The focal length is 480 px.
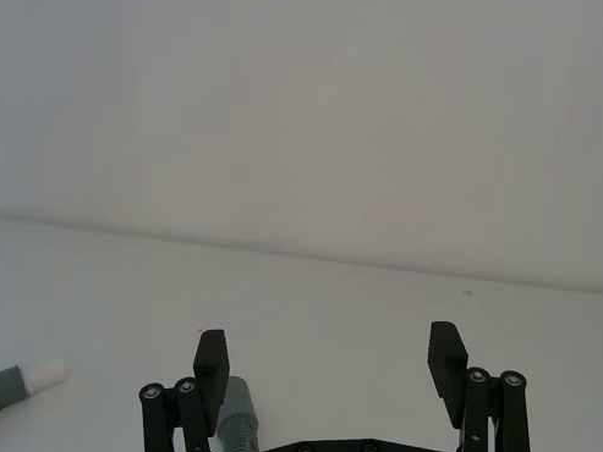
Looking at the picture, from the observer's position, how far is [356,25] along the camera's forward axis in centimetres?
47.4

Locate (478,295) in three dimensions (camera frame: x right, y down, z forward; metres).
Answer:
(0.181, 0.071, 0.486)

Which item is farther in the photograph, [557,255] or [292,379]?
[557,255]

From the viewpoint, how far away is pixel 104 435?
32.3cm

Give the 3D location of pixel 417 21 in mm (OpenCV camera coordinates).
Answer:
(112, -197, 465)

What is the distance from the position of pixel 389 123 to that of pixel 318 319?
0.22m

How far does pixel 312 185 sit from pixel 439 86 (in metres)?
0.18

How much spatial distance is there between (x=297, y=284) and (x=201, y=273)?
101 millimetres

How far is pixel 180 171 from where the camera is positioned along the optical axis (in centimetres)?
58.9

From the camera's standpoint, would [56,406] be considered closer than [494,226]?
Yes

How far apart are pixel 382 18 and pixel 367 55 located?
0.118 ft

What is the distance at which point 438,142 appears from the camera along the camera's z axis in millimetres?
509

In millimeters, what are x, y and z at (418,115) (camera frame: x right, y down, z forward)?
(122, -115, 501)

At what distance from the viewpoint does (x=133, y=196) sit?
61.2 centimetres

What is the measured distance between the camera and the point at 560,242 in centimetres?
53.1

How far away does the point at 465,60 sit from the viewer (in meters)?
0.47

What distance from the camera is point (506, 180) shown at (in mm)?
511

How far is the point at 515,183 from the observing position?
0.51 metres

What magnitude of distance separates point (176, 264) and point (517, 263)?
1.267 ft

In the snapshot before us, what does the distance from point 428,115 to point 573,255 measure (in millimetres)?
235
